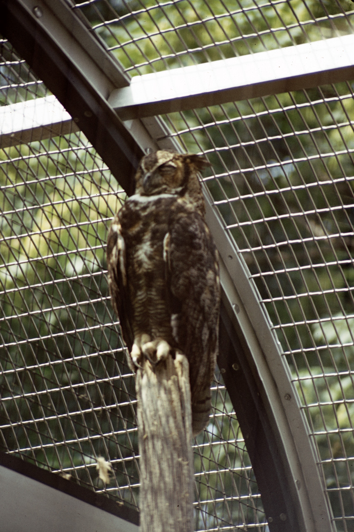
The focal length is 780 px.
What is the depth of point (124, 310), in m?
1.46
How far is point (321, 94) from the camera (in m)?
1.57
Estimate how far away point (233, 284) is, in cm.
168.8
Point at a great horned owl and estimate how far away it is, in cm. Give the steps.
Pixel: (167, 272)
Opposite edges: (156, 153), (194, 433)
Size in the image = √((194 − 156)² + (433 − 153)²) = 283 px
Real size ≈ 52.0 cm
Depth = focal length × real size ÷ size in the image = 780 × 52.0 ÷ 283 = 143.3 cm
